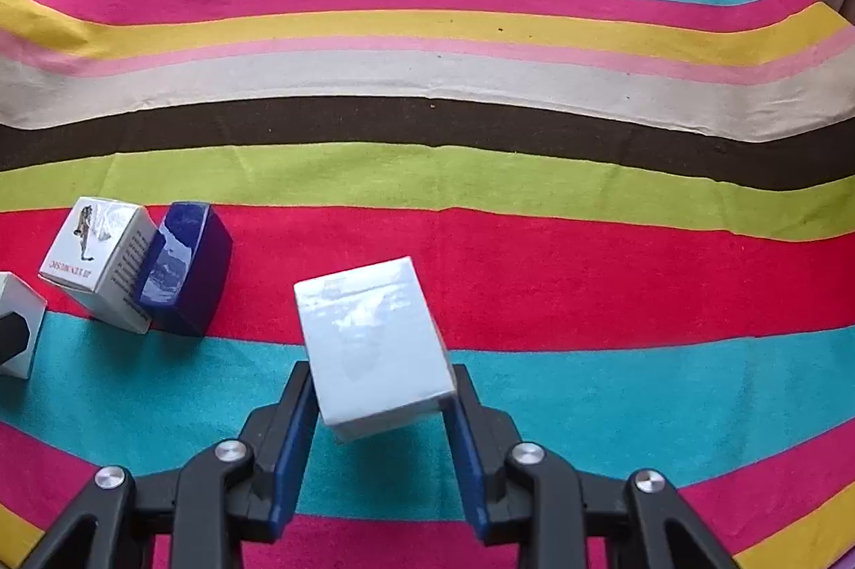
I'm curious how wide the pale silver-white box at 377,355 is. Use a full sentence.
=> In reality, the pale silver-white box at 377,355 is 3.2 centimeters wide.
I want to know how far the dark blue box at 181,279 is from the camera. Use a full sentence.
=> From the viewpoint of this photo, the dark blue box at 181,279 is 14.0 centimeters away.
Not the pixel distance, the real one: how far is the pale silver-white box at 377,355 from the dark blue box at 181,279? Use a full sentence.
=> The dark blue box at 181,279 lies at a distance from the pale silver-white box at 377,355 of about 8.5 centimeters.
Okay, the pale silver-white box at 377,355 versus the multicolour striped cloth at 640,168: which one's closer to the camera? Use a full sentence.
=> Depth-wise, of the pale silver-white box at 377,355 and the multicolour striped cloth at 640,168, the nearer is the pale silver-white box.
